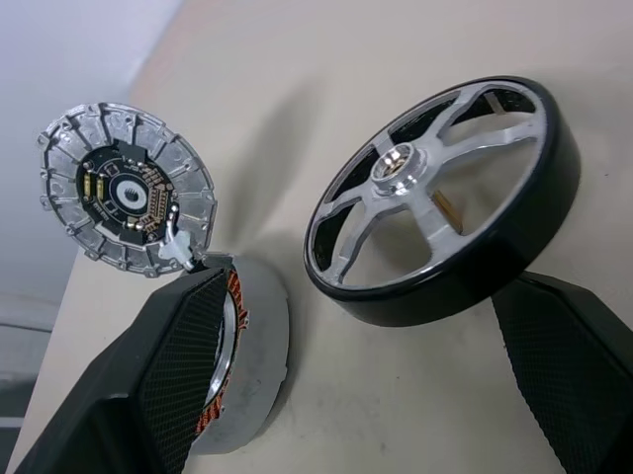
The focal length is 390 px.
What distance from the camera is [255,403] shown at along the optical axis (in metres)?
0.155

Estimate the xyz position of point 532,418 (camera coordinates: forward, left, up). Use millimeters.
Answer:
(89, -51, -42)

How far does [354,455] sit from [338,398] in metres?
0.019

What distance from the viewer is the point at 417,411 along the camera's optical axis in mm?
115

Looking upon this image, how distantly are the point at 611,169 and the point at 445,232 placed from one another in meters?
0.049

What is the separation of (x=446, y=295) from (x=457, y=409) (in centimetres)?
4.3

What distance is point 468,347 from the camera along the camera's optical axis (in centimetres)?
10.8

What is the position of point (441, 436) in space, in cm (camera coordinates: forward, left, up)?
(10.7, -3.6, -5.5)

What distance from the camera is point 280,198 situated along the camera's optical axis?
0.701 feet

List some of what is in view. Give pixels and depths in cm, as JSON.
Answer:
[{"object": "spoked rotor", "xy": [397, 167], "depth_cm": 10.8}, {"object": "lid", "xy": [124, 192], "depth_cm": 19.7}]

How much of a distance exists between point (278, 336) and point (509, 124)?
114mm

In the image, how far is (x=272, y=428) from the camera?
0.164m

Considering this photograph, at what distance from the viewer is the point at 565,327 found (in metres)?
0.070

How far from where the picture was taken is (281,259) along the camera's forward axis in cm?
19.7

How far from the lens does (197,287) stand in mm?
82

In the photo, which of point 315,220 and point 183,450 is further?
point 315,220

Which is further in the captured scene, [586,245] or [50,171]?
[50,171]

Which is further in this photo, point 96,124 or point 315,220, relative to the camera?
point 96,124
